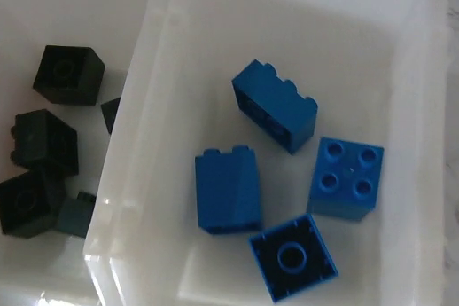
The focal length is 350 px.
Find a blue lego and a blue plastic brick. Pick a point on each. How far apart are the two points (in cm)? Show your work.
Blue lego: at (291, 255), depth ≈ 16.1 cm
Blue plastic brick: at (270, 100), depth ≈ 18.8 cm
Offset in the image plane ≈ 8.0 cm
Depth offset = 18.8 - 16.1 = 2.7 cm
Distance = √(offset in the image plane² + depth offset²) = √(8.0² + 2.7²) = 8.4 cm
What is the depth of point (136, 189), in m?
0.136
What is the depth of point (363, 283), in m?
0.193
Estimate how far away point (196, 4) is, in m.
0.155
